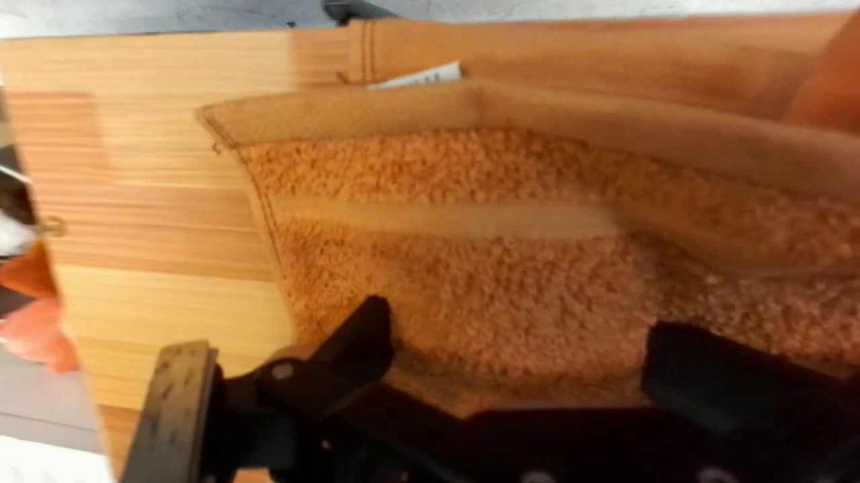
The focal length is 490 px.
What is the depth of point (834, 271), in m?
0.122
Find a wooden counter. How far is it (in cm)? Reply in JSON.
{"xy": [168, 301], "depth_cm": 17.7}
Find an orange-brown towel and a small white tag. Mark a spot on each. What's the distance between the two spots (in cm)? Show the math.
Orange-brown towel: pixel (483, 296), depth ≈ 14.3 cm
Small white tag: pixel (431, 73), depth ≈ 13.2 cm
Offset in the image plane ≈ 6.3 cm
Depth offset = 14.3 - 13.2 = 1.1 cm
Straight-line distance = sqrt(offset in the image plane^2 + depth offset^2) = sqrt(6.3^2 + 1.1^2) = 6.4 cm
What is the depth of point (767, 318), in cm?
13.0
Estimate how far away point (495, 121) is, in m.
0.129
